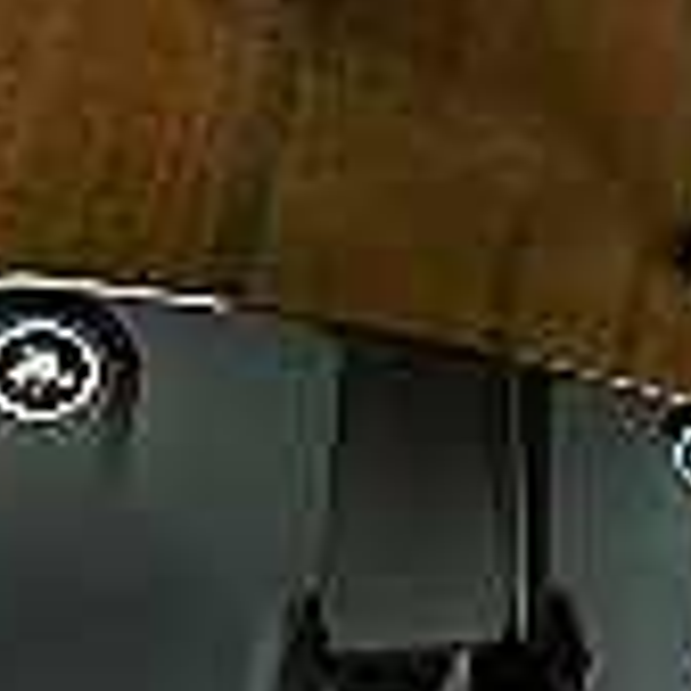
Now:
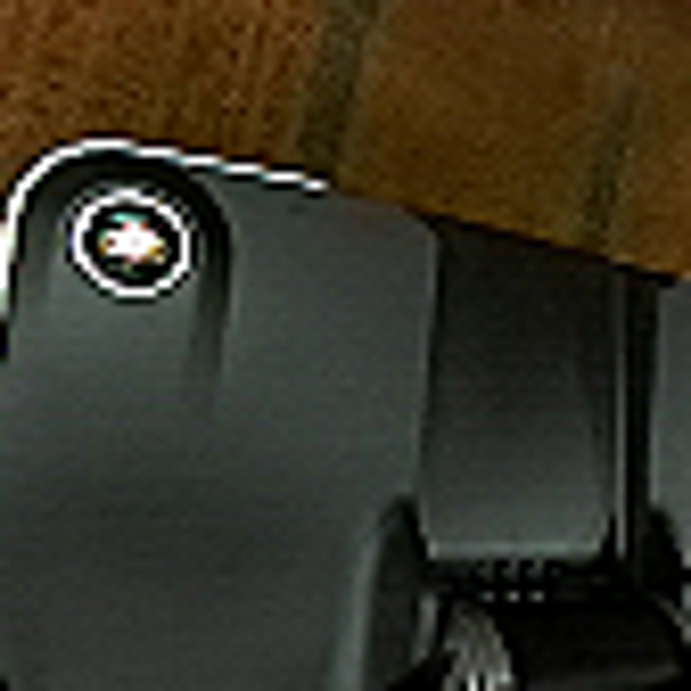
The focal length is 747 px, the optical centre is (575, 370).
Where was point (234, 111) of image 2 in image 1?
[146, 226]
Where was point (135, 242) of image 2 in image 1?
[44, 368]
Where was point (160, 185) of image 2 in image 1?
[72, 315]
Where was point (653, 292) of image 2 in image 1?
[546, 389]
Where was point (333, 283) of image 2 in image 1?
[237, 397]
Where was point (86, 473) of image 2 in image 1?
out of view
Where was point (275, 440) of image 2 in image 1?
[179, 549]
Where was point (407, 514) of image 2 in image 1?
[311, 612]
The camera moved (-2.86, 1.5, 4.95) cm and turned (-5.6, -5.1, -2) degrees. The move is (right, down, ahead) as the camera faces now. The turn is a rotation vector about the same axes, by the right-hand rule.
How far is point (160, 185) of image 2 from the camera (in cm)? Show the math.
Match in image 1: (72, 315)
Lens distortion: small
Without the rotation = (72, 315) rotated by (5.6, 5.1, 2) degrees = (161, 230)
Shift in y = 230 - 185 = 45 px
Pixels from centre = 230 - 370 = -140 px
Depth = (focal length * move down - pixels from centre * move ahead) / shift = (747 * 1.5 - (-140) * 4.95) / 45 = (1120.5 - (-693)) / 45 = 1813.5 / 45 = 40.3 cm
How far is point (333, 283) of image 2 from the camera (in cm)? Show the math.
Match in image 1: (237, 397)
Lens distortion: small
Without the rotation = (237, 397) rotated by (5.6, 5.1, 2) degrees = (314, 314)
Shift in y = 314 - 283 = 31 px
Pixels from centre = 314 - 370 = -56 px
Depth = (focal length * move down - pixels from centre * move ahead) / shift = (747 * 1.5 - (-56) * 4.95) / 31 = (1120.5 - (-277.2)) / 31 = 1397.7 / 31 = 45.1 cm
